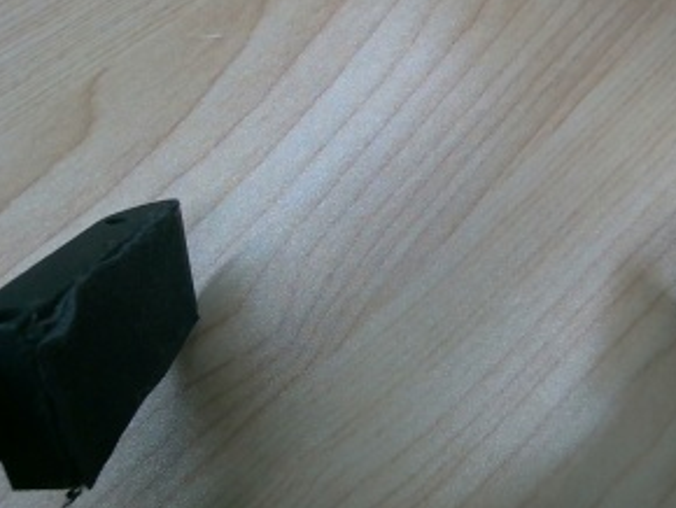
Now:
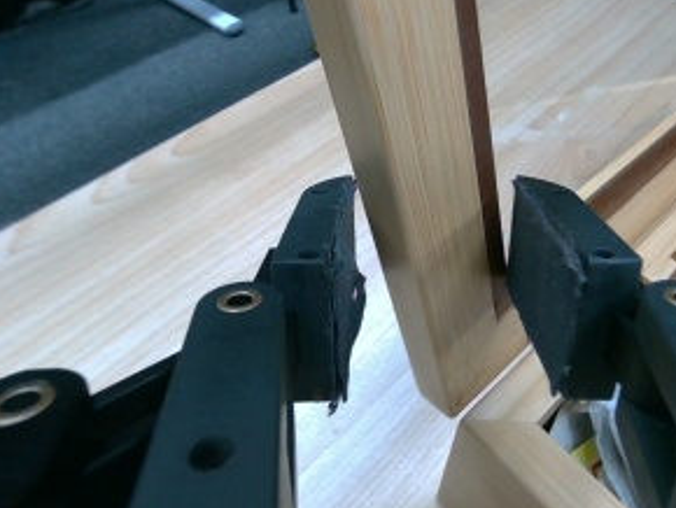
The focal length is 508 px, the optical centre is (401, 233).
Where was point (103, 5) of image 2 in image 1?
out of view
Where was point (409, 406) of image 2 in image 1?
out of view
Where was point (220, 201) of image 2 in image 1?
out of view
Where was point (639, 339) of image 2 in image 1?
on the gripper
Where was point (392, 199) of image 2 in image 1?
moved
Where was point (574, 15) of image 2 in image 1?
out of view
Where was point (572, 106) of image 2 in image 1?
out of view
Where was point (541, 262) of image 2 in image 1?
on the gripper
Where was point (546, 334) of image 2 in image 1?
on the gripper
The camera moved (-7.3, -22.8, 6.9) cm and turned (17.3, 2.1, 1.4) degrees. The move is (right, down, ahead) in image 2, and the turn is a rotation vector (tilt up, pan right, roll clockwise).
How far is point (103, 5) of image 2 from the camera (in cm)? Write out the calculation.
Same point in image 1: out of view, so can't triangulate
Depth by eye ≈ 173.9 cm
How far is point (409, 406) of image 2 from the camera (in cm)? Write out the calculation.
Same point in image 1: out of view, so can't triangulate
Depth by eye ≈ 19.0 cm
